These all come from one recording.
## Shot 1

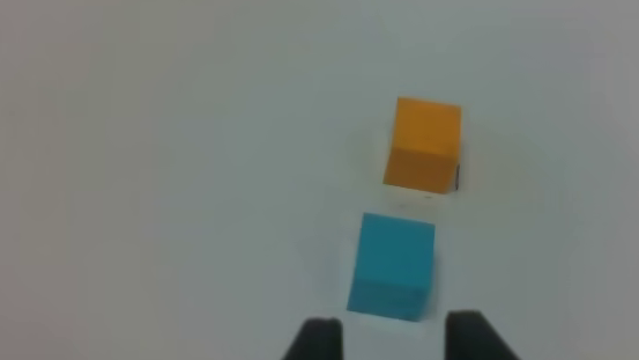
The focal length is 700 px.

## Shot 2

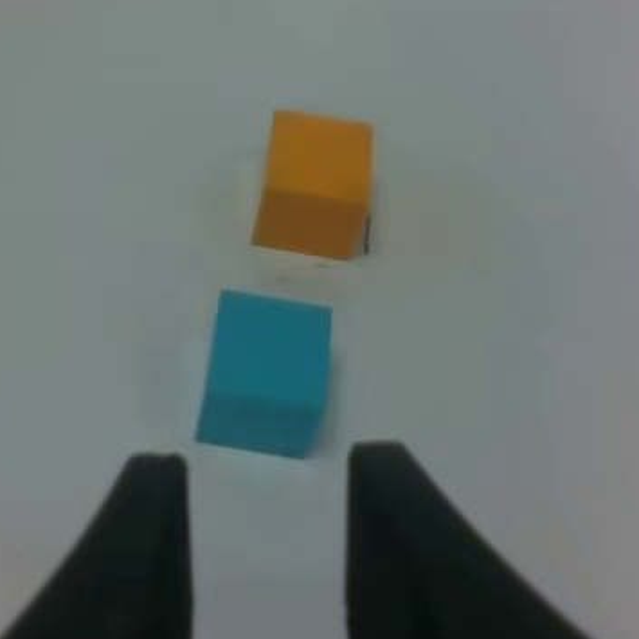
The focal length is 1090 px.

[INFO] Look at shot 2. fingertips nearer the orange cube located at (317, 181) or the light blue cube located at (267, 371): light blue cube
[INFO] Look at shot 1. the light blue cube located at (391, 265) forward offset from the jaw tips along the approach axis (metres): 0.21
